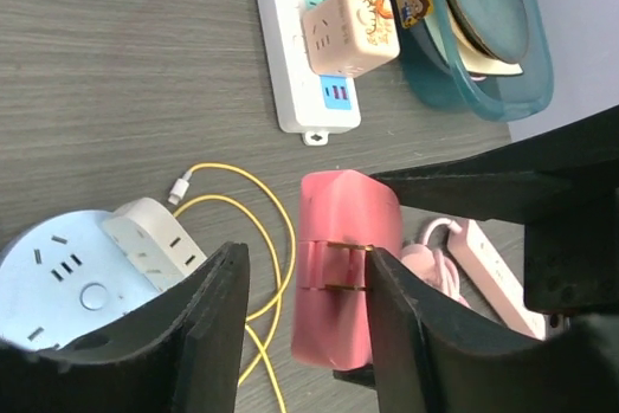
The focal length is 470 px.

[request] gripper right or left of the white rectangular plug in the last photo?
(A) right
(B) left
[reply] (B) left
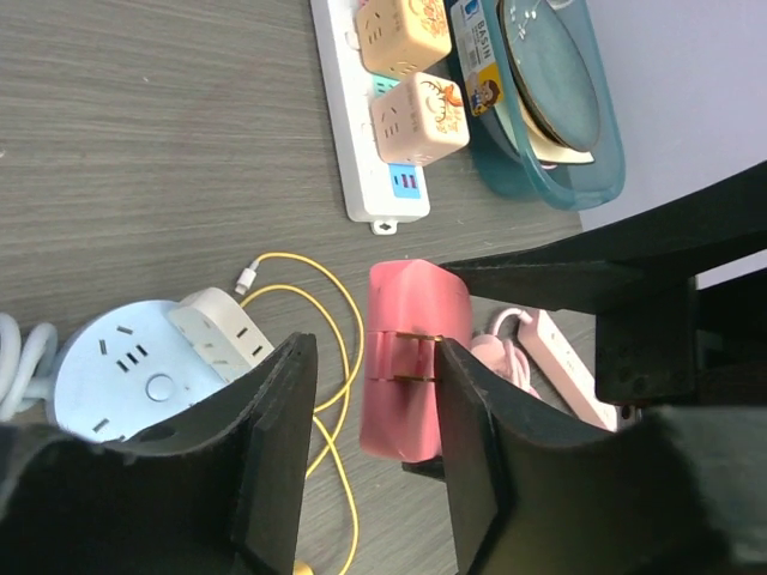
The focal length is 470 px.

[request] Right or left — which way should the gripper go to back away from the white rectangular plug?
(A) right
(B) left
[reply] (B) left
